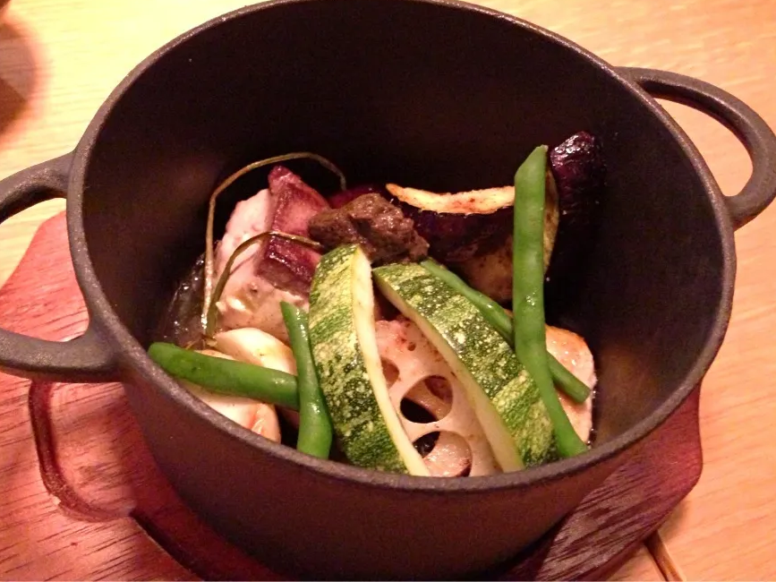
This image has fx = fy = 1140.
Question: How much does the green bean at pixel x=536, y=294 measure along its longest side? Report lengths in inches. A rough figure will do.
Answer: 3 in.

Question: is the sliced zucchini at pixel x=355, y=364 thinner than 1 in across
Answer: Yes.

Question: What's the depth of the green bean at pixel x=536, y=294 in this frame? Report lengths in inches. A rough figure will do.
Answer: 12 in.

